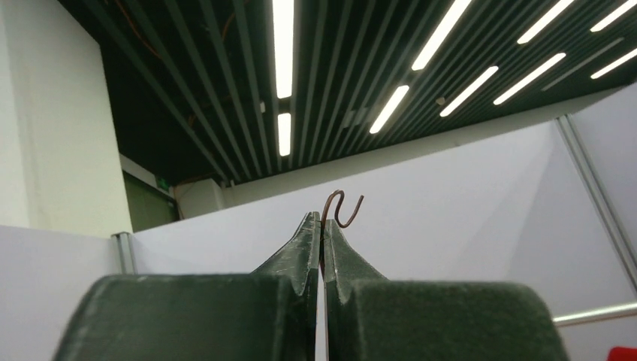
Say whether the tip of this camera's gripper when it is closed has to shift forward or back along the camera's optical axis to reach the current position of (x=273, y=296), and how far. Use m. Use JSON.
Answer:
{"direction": "back", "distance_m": 0.114}

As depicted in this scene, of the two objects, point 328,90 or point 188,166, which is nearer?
point 328,90

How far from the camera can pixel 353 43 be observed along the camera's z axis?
225.8 cm

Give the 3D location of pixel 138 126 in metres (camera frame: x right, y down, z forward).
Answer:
(-1.432, -0.440, 2.481)

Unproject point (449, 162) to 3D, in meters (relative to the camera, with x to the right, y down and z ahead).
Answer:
(0.334, -0.058, 0.863)

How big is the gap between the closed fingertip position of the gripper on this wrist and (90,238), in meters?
0.646

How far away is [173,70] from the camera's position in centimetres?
197.4

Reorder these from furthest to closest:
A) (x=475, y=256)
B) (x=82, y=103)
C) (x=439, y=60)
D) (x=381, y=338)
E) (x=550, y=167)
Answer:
1. (x=439, y=60)
2. (x=82, y=103)
3. (x=550, y=167)
4. (x=475, y=256)
5. (x=381, y=338)

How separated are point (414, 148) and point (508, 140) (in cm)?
367.3

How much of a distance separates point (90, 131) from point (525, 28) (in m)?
3.058

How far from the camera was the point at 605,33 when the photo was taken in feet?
9.794

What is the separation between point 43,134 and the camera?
3.115ft

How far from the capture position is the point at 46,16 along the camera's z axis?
3.785 ft

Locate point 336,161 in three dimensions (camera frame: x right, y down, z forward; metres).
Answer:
(0.158, -0.300, 4.337)

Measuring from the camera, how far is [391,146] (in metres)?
4.456

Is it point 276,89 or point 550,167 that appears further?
point 276,89

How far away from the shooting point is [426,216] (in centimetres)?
82.5

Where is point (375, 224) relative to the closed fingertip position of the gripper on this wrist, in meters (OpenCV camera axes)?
(0.129, 0.082, 0.656)

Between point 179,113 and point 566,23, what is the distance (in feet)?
10.557

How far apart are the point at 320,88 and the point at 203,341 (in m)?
2.790

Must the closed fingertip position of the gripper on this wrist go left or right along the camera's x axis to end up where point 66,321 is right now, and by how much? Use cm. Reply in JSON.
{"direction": "left", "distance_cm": 40.3}

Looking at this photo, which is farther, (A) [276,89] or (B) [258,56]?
(A) [276,89]

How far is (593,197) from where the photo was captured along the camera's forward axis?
2.882 feet

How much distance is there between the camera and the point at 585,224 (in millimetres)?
867

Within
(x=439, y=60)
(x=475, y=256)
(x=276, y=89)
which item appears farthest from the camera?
(x=439, y=60)

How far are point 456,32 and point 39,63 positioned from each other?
2.456 m

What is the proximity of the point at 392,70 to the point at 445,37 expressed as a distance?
474mm
